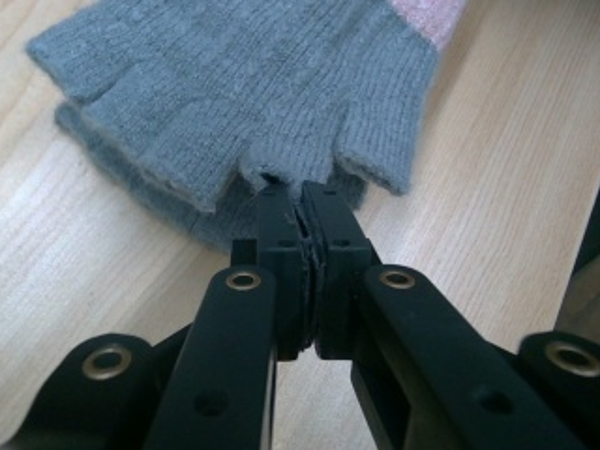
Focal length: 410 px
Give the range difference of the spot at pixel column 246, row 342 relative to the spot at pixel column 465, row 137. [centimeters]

-12.7 cm

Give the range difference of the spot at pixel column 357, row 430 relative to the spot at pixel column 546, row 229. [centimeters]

-4.1 cm

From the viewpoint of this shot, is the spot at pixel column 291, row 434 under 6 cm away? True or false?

false

